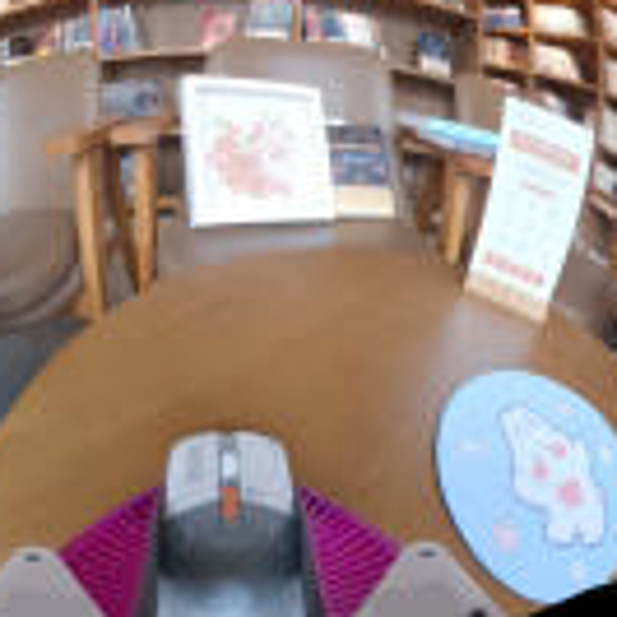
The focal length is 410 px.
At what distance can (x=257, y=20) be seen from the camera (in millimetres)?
1385

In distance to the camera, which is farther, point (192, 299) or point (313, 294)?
point (313, 294)

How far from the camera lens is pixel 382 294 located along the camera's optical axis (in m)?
0.396

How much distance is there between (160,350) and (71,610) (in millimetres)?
239

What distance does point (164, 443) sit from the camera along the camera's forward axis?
21.8 centimetres

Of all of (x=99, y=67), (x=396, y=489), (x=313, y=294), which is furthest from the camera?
(x=99, y=67)

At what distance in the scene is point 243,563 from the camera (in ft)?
0.369

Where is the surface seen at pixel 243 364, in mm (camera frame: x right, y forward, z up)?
(-46, 288, -40)

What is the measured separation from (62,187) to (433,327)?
857 mm

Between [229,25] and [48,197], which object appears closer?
[48,197]

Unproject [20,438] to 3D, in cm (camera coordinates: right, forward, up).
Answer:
(-17.5, 19.6, -8.0)

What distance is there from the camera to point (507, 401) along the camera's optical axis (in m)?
0.287

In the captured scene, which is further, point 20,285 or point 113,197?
point 113,197

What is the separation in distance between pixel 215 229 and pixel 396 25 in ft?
5.610

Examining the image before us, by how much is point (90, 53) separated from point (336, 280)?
0.871 m

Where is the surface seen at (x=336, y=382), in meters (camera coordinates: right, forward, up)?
(0.021, 0.284, -0.052)

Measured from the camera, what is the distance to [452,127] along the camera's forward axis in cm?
64.1

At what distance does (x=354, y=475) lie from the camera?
0.722ft

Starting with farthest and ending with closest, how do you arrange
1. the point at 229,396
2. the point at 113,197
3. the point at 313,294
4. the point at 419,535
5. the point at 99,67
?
1. the point at 113,197
2. the point at 99,67
3. the point at 313,294
4. the point at 229,396
5. the point at 419,535

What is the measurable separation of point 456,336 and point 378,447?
0.521 ft

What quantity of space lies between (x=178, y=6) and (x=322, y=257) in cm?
180.4

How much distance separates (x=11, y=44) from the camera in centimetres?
117.7

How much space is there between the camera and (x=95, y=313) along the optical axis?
2.350 feet
